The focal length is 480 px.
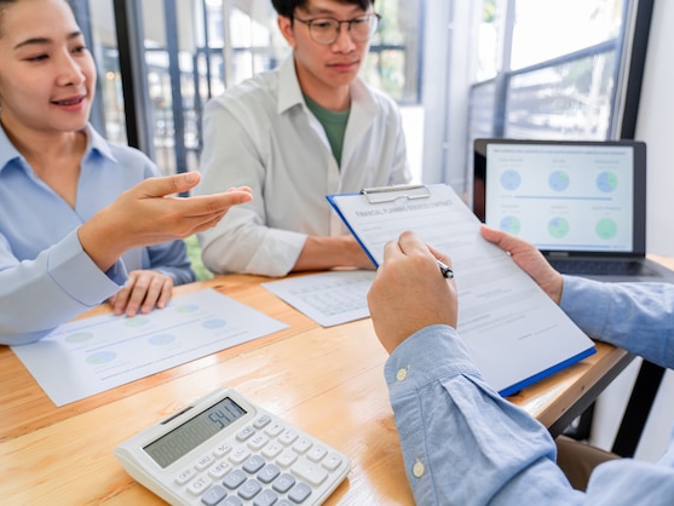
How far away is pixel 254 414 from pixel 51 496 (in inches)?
7.6

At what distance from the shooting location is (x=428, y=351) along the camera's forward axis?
491 millimetres

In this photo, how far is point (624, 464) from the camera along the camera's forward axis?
328 millimetres

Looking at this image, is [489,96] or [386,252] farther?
[489,96]

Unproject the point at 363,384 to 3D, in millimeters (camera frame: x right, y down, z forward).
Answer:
(35, 173, 640)

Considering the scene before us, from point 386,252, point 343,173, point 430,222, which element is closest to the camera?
point 386,252

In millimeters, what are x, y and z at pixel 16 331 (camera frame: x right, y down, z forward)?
(-464, 113, 702)

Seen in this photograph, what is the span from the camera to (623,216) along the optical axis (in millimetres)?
1091

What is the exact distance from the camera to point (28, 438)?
52 centimetres

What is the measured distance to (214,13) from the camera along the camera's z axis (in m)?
1.73

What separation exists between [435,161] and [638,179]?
1.64 m

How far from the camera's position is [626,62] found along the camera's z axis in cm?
151

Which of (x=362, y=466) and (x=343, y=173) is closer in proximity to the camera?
(x=362, y=466)

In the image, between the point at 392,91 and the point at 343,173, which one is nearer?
the point at 343,173

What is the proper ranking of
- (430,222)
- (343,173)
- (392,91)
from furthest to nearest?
1. (392,91)
2. (343,173)
3. (430,222)

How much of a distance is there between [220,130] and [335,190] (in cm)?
34

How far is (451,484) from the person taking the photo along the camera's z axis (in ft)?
1.38

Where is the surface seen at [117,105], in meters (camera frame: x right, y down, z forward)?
(-0.73, -0.49, 1.61)

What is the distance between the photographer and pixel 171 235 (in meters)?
0.69

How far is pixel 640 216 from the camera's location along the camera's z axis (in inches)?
42.7

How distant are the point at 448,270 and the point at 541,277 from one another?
296mm

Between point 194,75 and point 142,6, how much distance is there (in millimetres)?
264

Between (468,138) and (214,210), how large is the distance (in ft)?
7.06
